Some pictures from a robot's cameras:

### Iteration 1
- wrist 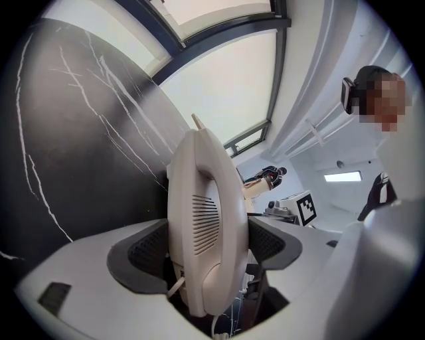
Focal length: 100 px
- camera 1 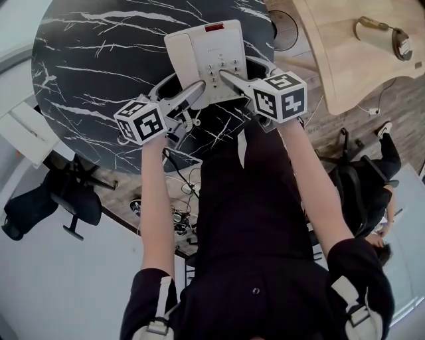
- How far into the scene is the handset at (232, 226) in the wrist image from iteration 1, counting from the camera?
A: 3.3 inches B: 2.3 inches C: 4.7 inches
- A: 3.3 inches
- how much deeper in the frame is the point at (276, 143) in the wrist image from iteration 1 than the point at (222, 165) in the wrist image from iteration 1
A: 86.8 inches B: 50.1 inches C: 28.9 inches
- A: 86.8 inches

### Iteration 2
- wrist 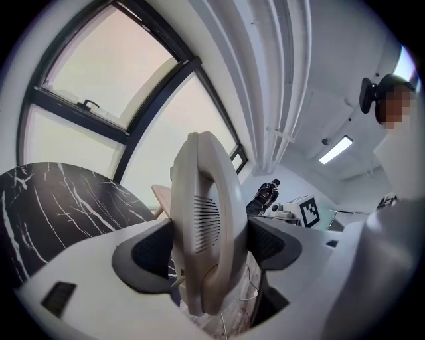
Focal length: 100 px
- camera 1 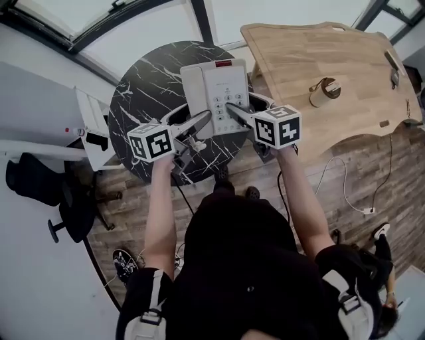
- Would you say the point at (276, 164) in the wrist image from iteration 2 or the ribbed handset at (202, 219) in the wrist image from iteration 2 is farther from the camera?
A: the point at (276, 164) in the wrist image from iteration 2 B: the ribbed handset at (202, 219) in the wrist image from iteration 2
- A: the point at (276, 164) in the wrist image from iteration 2
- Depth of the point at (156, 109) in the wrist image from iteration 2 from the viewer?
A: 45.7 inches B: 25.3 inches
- B: 25.3 inches
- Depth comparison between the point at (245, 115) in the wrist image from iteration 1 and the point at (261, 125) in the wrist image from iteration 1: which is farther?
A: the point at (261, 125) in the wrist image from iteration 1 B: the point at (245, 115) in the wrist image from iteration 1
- A: the point at (261, 125) in the wrist image from iteration 1
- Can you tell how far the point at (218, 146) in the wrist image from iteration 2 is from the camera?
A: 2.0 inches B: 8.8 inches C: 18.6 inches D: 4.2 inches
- D: 4.2 inches
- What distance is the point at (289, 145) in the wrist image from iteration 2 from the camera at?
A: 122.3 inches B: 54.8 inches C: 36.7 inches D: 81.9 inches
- A: 122.3 inches
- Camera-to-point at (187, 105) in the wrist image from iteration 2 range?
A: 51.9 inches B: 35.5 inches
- B: 35.5 inches
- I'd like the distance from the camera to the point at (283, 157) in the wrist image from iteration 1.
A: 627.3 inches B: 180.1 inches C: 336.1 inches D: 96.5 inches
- D: 96.5 inches
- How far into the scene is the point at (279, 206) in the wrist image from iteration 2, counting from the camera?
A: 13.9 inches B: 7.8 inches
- B: 7.8 inches
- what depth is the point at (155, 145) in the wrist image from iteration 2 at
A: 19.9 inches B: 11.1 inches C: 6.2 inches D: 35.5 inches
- D: 35.5 inches
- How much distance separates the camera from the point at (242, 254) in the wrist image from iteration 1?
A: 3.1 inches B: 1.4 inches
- A: 3.1 inches
